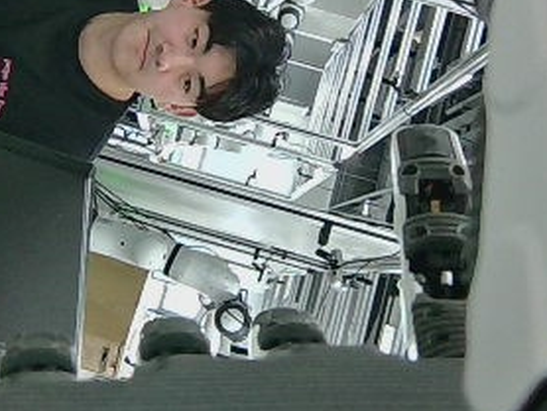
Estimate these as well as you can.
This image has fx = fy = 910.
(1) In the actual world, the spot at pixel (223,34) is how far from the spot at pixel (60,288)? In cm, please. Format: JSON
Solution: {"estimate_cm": 82.7}
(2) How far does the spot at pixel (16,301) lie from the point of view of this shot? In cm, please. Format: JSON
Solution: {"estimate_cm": 60.2}
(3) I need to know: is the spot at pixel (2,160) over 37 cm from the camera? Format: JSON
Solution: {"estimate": true}
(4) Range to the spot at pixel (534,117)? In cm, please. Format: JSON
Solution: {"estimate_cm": 10.4}
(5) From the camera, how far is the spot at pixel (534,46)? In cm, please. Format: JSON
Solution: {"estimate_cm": 10.8}
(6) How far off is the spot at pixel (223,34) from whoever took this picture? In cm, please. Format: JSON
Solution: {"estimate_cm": 134.4}
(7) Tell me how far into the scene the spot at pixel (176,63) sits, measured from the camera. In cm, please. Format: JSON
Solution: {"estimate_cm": 133.9}
